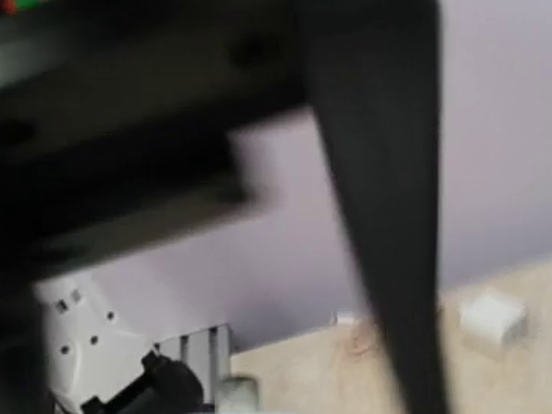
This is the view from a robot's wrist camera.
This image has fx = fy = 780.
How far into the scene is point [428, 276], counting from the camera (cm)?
Close to 10.0cm.

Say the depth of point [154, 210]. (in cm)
It's roughly 14.7cm from the lens.

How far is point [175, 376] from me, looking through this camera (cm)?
I'd estimate 48.7cm.

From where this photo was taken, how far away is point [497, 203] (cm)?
The depth is 71.7cm.

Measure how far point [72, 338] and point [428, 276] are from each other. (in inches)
I get 15.1in.

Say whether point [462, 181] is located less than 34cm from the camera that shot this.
No

